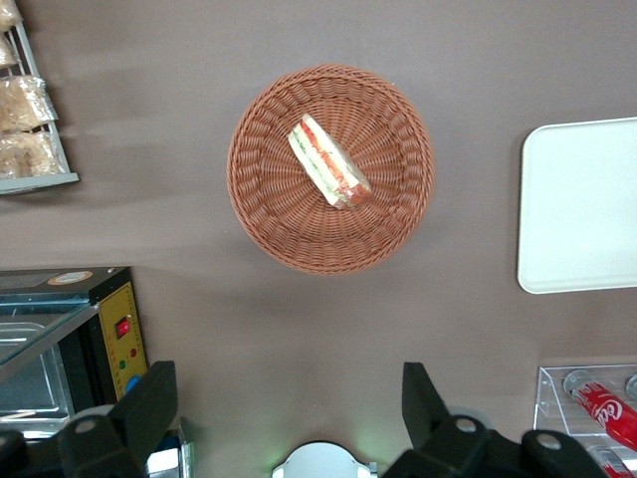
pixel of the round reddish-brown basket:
(269, 199)
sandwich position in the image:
(328, 162)
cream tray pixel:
(577, 204)
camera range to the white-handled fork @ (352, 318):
no white-handled fork in this image
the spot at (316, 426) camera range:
0.720 m
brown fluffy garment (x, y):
no brown fluffy garment in this image
